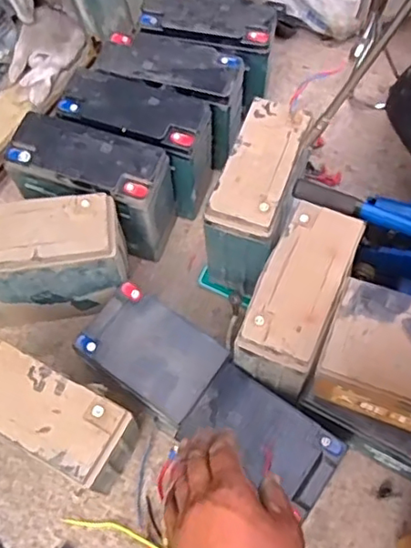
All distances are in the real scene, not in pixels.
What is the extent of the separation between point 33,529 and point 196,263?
1.202 ft

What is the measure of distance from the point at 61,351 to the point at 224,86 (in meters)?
0.384

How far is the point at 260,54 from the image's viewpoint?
2.462 ft

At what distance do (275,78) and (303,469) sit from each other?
2.042 ft

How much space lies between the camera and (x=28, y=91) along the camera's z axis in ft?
3.030

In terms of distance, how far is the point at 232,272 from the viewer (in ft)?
2.362

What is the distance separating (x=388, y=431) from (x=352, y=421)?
0.037 m

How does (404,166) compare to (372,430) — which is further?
(404,166)

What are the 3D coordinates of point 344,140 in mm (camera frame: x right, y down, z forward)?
(212, -203, 875)

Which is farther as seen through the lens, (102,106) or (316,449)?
(102,106)

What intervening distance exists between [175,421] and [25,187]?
1.077 feet

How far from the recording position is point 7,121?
0.918m

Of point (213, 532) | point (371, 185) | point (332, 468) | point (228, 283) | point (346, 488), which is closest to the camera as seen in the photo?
point (213, 532)

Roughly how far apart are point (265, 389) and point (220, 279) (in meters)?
0.177

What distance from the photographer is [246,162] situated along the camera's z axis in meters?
0.642

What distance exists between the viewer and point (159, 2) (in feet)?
2.496

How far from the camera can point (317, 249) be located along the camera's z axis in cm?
60.8

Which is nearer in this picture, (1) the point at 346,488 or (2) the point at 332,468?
(2) the point at 332,468

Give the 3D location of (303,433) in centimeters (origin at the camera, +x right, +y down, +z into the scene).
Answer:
(9.8, 16.0, 59.6)

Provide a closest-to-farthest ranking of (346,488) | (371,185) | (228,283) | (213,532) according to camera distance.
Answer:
(213,532) < (346,488) < (228,283) < (371,185)

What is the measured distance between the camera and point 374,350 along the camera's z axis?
51.9 centimetres

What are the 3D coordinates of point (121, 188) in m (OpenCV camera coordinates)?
(-0.093, -0.096, 0.655)

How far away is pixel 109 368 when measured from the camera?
632 mm
